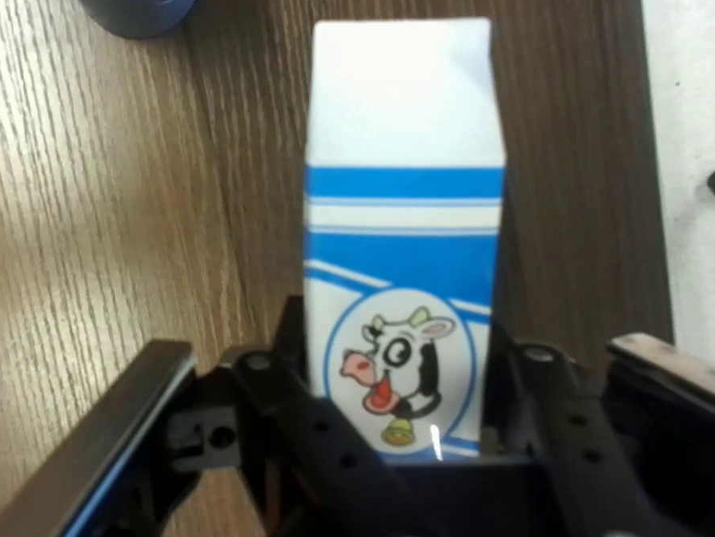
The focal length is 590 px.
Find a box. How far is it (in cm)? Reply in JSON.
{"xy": [403, 148], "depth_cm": 12.4}
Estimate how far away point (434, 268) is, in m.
0.127
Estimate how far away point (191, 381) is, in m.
0.116
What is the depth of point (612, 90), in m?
0.213
